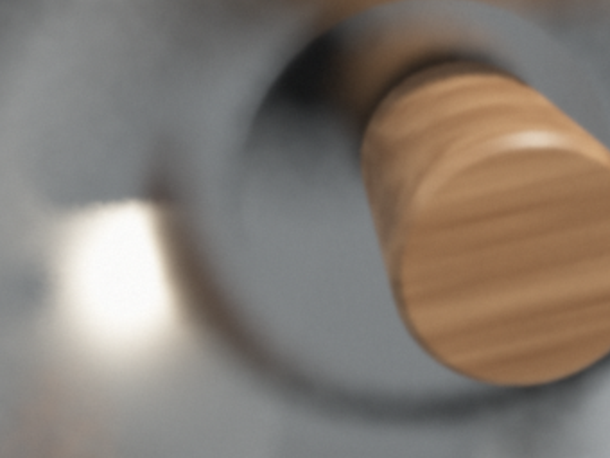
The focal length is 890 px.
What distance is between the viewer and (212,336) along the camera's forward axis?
0.175 meters

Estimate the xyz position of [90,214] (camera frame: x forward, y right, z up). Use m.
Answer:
(0.156, -0.037, 0.003)

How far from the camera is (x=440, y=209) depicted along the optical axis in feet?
0.380

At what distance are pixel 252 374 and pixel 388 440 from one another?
0.102ft

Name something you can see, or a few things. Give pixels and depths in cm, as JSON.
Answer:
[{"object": "cylinder", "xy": [505, 227], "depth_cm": 11.7}, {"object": "bowl", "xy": [235, 81], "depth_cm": 16.0}]

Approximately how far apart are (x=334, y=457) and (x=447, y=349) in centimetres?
6.5

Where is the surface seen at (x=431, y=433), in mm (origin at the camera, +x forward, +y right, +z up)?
(183, 26, -41)

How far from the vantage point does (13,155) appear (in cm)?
14.1

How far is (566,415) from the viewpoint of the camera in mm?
180

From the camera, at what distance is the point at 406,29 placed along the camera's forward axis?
15.7 centimetres

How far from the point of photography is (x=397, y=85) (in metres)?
0.161

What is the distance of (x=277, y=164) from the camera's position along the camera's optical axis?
166mm

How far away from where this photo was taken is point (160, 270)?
0.551ft
